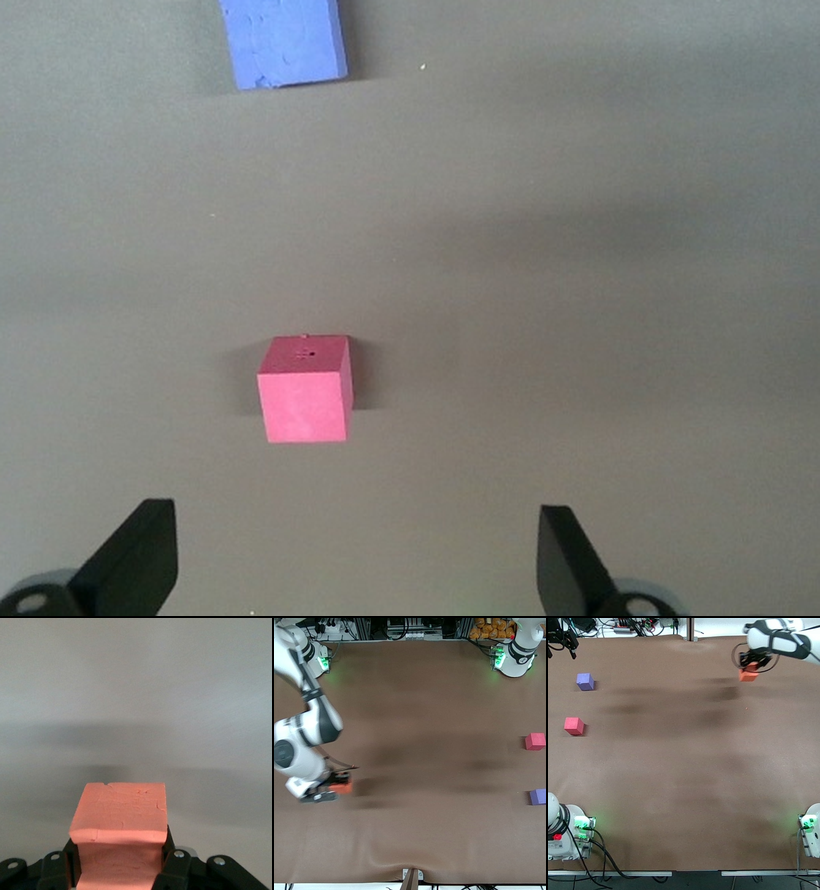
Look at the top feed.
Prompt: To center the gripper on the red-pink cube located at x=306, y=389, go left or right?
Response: Left

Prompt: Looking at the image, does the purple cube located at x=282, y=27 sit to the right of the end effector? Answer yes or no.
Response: No

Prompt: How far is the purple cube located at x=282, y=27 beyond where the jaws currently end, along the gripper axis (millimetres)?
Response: About 203 mm

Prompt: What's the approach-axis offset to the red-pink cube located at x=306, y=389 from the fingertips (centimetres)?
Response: About 27.7 cm

